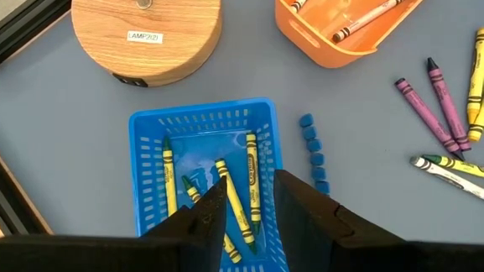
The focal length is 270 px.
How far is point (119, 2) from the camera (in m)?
0.25
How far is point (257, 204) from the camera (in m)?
0.24
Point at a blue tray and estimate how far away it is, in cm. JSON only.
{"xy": [205, 128], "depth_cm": 24.7}
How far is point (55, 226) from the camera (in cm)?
26.2
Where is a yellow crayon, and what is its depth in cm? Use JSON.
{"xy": [236, 206], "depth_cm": 24.6}
